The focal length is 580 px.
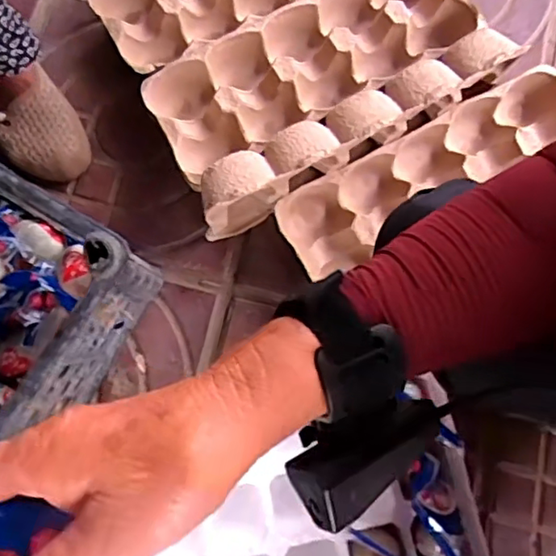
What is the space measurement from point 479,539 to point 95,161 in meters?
0.535

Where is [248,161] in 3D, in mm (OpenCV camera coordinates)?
(-28, -110, 535)

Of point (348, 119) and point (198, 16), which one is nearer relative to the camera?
point (348, 119)

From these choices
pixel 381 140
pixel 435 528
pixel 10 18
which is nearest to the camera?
pixel 10 18

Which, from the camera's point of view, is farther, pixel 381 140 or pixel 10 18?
pixel 381 140

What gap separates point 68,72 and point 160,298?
28.3cm

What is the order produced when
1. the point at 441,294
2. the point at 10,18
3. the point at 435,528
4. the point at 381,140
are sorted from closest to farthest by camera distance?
1. the point at 441,294
2. the point at 10,18
3. the point at 435,528
4. the point at 381,140

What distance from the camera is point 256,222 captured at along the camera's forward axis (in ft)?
2.140

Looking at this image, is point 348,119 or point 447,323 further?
point 348,119

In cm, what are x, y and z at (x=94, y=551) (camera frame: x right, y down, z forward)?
(-6.4, 9.3, 21.7)

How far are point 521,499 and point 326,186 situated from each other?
1.253ft

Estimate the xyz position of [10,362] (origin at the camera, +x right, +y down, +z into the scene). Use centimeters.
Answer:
(-24.6, 7.5, 54.3)

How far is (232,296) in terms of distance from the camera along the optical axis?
652 millimetres

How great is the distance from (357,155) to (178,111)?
210 mm

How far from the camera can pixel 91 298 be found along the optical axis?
16.25 inches

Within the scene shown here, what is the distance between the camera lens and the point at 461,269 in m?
0.260

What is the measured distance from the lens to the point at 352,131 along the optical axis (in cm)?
53.5

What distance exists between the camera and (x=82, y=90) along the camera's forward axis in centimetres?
65.0

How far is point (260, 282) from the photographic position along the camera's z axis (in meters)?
0.659

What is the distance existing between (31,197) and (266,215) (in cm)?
28.9

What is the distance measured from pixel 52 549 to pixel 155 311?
0.430m

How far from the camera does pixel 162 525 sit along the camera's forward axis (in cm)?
21.7

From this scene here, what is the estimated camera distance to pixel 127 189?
2.149 ft
